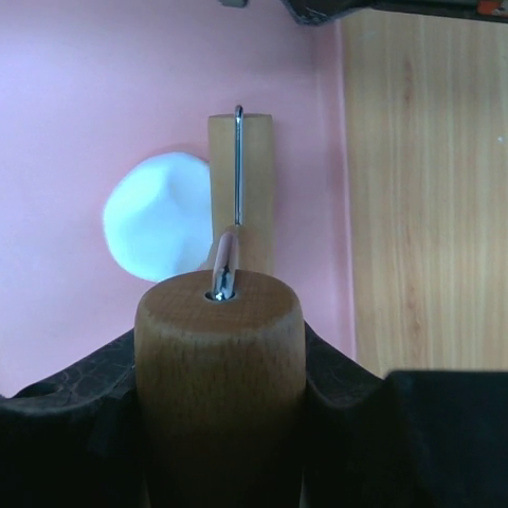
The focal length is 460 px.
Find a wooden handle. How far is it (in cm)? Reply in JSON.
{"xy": [219, 348], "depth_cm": 8.0}
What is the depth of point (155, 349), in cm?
8.3
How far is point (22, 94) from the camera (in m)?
0.212
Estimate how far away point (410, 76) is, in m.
0.246
